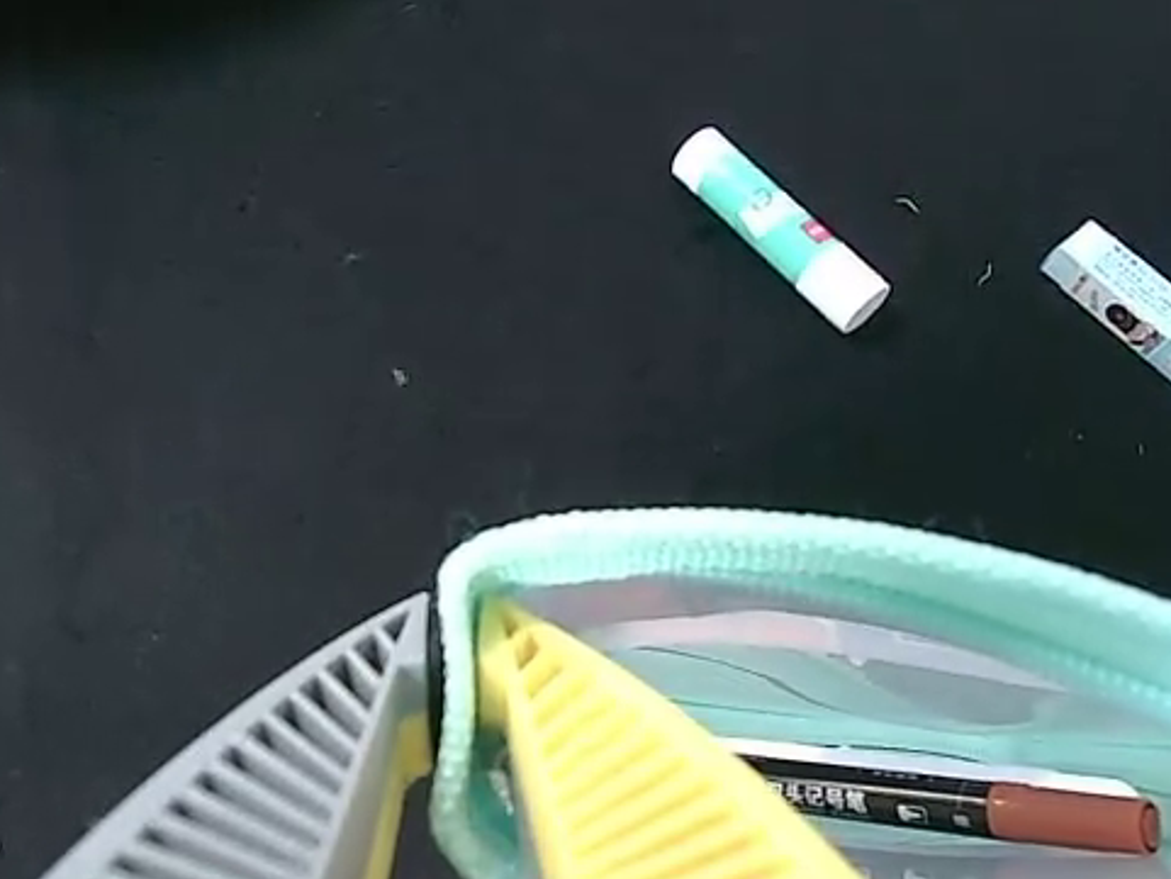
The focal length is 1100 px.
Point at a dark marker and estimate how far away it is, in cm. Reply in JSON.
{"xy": [955, 809], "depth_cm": 21.5}
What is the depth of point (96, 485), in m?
0.290
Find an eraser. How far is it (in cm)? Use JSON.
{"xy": [1143, 308], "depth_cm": 28.8}
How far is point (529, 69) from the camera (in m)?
0.314
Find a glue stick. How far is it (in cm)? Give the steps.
Location: (777, 230)
Endpoints: (683, 144), (873, 315)
Size in the image = √((873 - 683)² + (315 - 144)²) = 256 px
Real size ≈ 6.9 cm
Distance from the camera = focal length · real size / size in the image = 1100 · 6.9 / 256 = 29.6 cm
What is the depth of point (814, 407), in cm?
29.1
